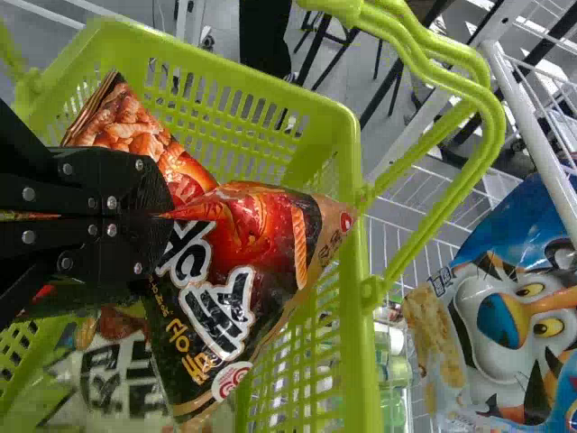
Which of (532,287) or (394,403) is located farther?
(394,403)

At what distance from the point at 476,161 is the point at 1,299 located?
0.185 metres

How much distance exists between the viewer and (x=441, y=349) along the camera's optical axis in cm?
39.5

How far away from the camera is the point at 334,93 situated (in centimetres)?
210.7

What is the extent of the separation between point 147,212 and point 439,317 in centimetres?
36.5

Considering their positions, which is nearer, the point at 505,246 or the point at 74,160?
the point at 74,160

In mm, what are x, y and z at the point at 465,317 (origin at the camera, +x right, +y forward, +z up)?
(186, 379, -112)

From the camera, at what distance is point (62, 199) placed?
0.107 m

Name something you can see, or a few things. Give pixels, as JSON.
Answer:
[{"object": "green basket", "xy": [365, 308]}, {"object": "white bag", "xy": [113, 380]}, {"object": "black snack bag", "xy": [239, 221]}]

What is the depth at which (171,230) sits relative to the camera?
0.559 feet

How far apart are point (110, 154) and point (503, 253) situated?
0.393 metres

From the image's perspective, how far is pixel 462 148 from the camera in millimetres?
2139

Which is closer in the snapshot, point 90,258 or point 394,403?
point 90,258

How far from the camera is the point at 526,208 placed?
378mm

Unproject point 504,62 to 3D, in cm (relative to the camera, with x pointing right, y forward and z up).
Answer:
(18.6, 30.8, 13.3)

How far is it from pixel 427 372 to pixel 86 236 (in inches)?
16.01

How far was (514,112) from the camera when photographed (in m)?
0.269

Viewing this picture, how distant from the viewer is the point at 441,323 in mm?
404
